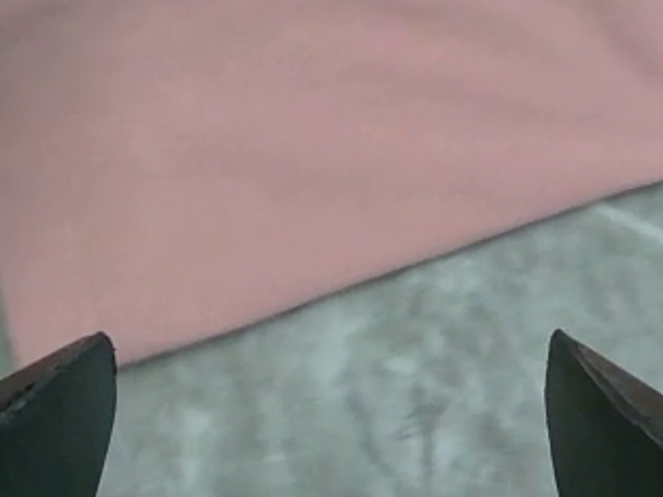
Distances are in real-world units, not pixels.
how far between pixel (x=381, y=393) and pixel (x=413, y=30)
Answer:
approx 11.4 cm
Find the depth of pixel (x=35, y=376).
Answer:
Looks like 12.2 cm.
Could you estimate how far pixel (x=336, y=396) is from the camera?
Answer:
25.7 cm or so.
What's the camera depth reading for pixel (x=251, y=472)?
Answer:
Roughly 25.4 cm.
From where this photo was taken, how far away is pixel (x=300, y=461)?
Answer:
Approximately 25.5 cm.
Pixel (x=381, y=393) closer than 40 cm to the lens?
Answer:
Yep
